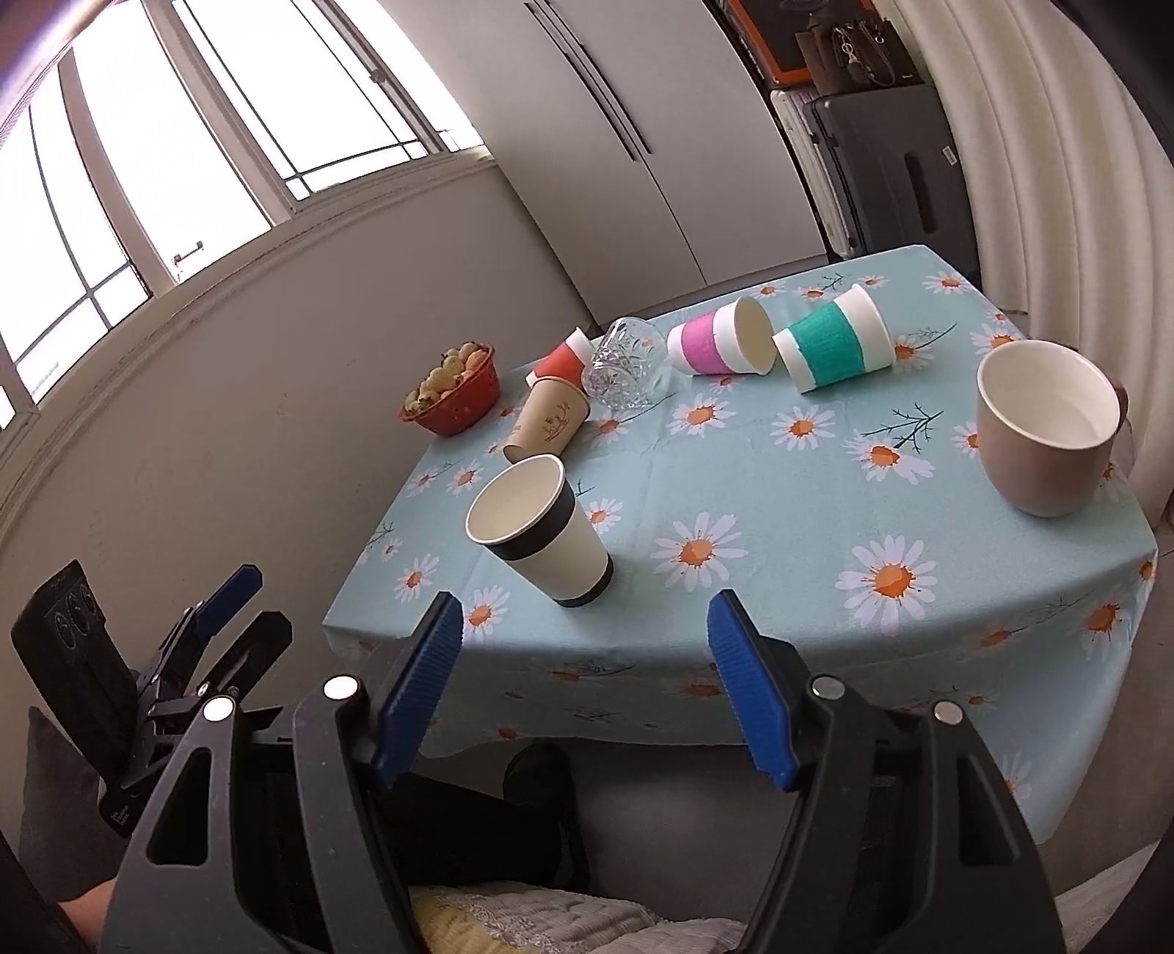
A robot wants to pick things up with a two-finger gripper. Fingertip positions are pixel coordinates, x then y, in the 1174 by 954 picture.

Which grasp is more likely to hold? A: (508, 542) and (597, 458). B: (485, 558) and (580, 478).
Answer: B

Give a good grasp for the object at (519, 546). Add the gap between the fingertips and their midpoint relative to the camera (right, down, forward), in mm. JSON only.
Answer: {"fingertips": [[490, 571], [589, 484]], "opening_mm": 90, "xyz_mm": [-28, 27, 305]}

